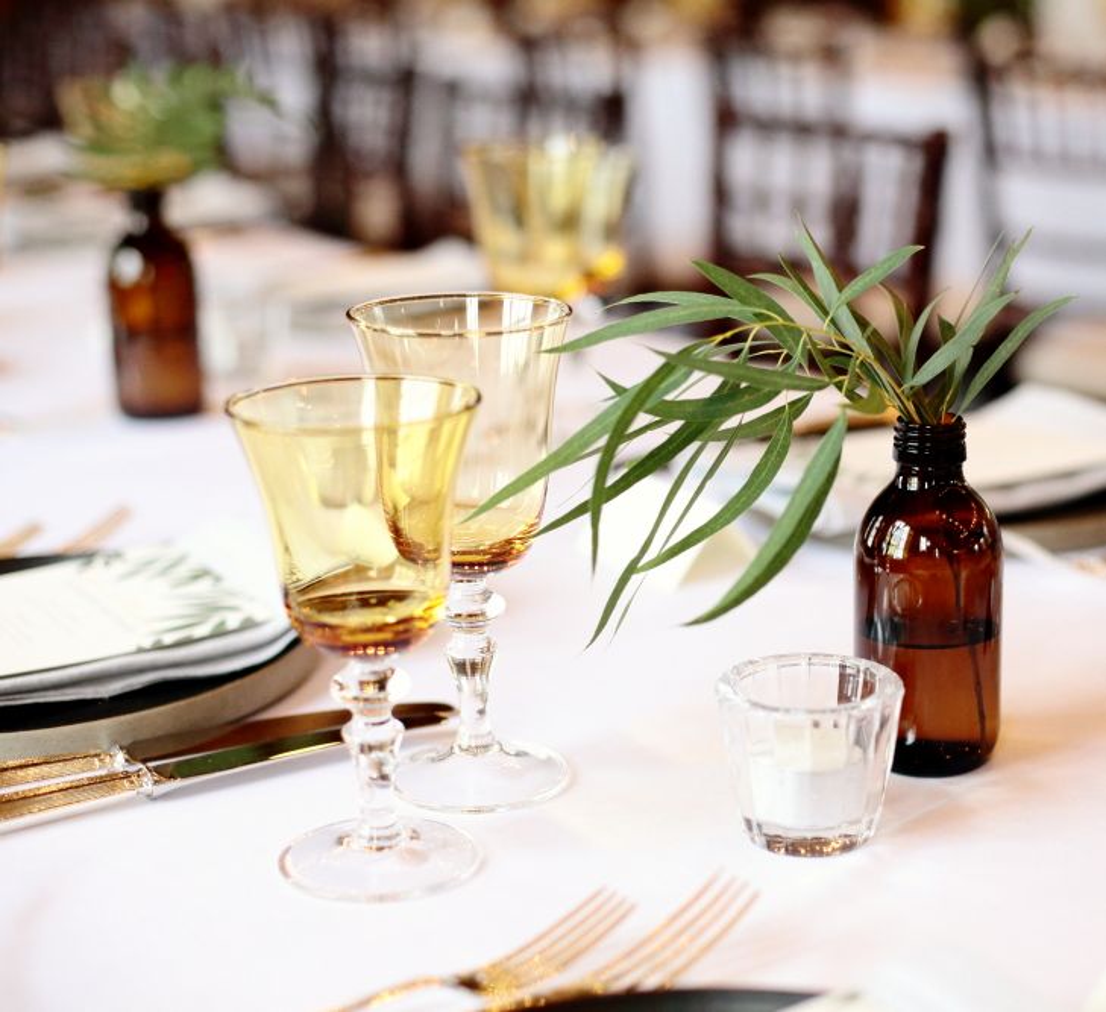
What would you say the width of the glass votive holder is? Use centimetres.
5.7
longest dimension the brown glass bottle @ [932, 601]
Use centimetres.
12.5
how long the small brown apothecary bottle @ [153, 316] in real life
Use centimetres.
13.0
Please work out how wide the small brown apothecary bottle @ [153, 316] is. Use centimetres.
4.8
